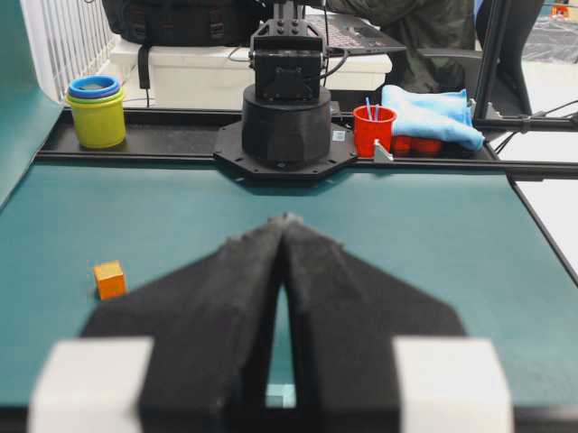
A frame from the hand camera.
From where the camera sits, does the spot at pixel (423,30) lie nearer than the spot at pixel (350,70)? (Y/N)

N

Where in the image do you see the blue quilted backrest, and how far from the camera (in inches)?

Not in frame

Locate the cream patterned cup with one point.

Cream patterned cup not found

